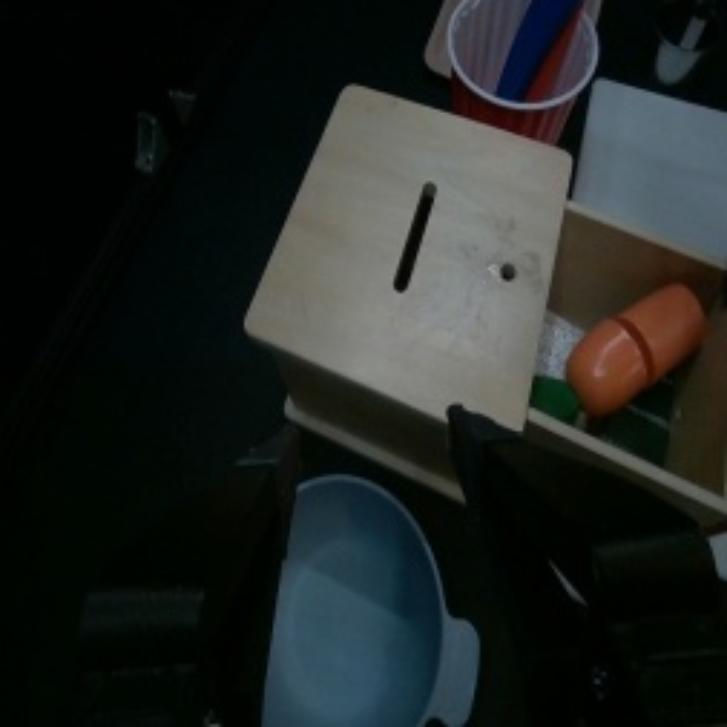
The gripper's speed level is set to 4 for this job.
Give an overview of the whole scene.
The scene is dimly lit, with several items on a dark surface and two dark gripper fingers reaching in from the bottom. A light wooden box with a slot and a small hole in its top sits in the middle, beside an open wooden compartment holding orange and green items. A blue bowl is near the bottom, and a cup with blue and red items in it stands at the top.

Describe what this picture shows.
A dim view past dark gripper fingers shows a wooden box with a slotted lid, a pale blue bowl, and an open compartment with an orange object in it.

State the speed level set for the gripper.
The gripper's speed level is set to 4.

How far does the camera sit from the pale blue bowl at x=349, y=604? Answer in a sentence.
It's roughly 293 mm from the lens.

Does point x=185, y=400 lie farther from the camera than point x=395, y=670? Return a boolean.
true

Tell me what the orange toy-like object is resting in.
An open wooden box

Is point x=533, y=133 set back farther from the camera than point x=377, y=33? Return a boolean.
false

